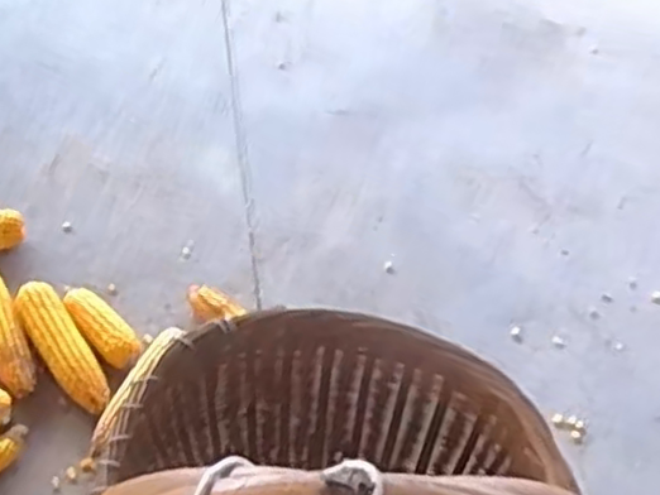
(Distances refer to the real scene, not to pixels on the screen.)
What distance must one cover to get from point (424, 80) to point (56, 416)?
895 mm

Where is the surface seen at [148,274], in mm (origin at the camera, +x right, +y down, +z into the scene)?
(-245, 37, 1110)

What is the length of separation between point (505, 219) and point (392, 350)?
1.809 ft

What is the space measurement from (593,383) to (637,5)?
0.99m

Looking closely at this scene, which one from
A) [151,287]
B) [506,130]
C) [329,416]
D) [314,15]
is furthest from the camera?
[314,15]

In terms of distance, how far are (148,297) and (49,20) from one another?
0.69m

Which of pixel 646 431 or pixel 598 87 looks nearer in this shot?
pixel 646 431

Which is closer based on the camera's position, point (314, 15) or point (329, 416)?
point (329, 416)

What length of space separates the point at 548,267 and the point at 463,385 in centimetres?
47.1

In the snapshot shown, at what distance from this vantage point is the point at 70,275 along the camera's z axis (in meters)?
1.07

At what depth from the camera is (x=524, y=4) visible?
1738mm

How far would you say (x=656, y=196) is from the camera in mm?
1392

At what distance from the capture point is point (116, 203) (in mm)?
1179

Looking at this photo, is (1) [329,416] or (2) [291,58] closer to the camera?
(1) [329,416]

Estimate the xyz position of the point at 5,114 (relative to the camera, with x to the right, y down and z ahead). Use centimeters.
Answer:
(-52.4, -21.5, 127.3)

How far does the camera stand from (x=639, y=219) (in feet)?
4.43

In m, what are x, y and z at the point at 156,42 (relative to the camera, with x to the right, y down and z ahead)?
(-0.315, -0.375, 1.467)

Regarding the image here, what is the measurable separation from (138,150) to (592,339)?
691mm

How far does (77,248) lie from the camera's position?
3.653 feet

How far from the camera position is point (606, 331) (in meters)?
1.20

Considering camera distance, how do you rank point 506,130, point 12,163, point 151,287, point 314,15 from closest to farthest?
point 151,287
point 12,163
point 506,130
point 314,15

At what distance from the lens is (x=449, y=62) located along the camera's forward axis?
5.100ft

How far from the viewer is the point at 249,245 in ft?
3.87
